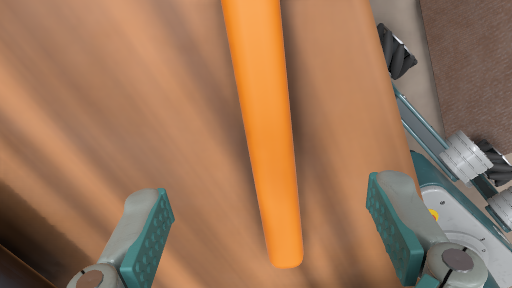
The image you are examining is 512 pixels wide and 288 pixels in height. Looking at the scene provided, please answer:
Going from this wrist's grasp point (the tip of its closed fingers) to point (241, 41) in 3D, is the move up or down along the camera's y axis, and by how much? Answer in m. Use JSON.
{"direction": "up", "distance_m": 0.057}

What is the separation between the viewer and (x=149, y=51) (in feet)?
0.475

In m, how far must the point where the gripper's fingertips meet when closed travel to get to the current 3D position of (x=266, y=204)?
0.054

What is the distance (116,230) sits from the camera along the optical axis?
0.331 ft

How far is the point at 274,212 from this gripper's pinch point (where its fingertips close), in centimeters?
5.7

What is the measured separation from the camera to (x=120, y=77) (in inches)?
5.96

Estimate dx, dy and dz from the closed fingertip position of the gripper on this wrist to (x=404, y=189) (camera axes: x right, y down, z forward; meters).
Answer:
(0.042, -0.004, -0.017)

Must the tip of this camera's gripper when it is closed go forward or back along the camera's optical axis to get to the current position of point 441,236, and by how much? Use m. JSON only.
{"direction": "back", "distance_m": 0.032}

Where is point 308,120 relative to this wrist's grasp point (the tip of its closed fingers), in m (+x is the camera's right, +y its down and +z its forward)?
(0.022, -0.030, 0.045)

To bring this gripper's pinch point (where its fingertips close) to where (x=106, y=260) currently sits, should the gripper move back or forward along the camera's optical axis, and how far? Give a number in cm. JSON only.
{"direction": "back", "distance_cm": 2.8}

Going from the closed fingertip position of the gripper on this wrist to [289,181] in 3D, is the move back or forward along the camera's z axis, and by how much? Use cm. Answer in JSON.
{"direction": "forward", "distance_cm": 4.4}

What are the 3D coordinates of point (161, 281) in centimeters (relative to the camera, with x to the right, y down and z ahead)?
(-6.7, 9.7, 23.3)

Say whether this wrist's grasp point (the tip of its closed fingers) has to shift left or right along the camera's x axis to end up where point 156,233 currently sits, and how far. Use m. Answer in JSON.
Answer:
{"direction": "left", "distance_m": 0.035}

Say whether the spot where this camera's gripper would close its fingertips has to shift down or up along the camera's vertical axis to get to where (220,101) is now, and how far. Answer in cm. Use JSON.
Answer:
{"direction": "up", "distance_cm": 3.9}

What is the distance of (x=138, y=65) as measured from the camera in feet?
0.486

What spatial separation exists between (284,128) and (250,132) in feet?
0.050

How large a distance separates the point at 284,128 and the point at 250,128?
0.050 feet

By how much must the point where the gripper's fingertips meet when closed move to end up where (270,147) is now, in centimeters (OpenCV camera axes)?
(0.3, -1.7, 3.2)

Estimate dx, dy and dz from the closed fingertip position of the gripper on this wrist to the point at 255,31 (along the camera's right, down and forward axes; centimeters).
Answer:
(-0.4, -6.0, 0.4)

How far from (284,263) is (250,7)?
0.144m
